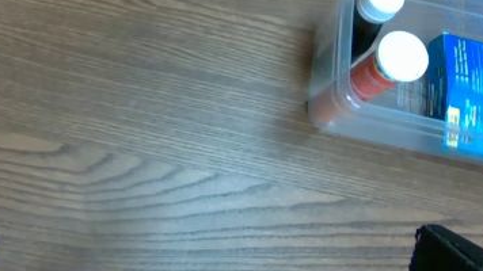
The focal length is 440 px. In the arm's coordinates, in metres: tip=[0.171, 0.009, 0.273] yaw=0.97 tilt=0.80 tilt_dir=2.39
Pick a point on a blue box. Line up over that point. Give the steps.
Blue box: pixel (475, 68)
Spot straight below the gripper: (147, 238)
Gap right in the picture ≈ 0.301 m
Gap up in the picture ≈ 0.154 m
Picture right, in the arm's axes = (cos(yaw), sin(yaw)) = (cos(0.97), sin(0.97)) = (0.565, 0.825)
Picture up, in the arm's axes = (-sin(yaw), cos(yaw)) = (-0.825, 0.565)
Move = gap right × picture right + gap up × picture up = 0.301 × (0.565, 0.825) + 0.154 × (-0.825, 0.565) = (0.043, 0.335) m
Goal = tip + move = (0.171, 0.009) + (0.043, 0.335) = (0.214, 0.344) m
Length of the move = √(0.043² + 0.335²) = 0.338 m
Lined up already (within 0.02 m)? 0.338 ≥ 0.02, so no
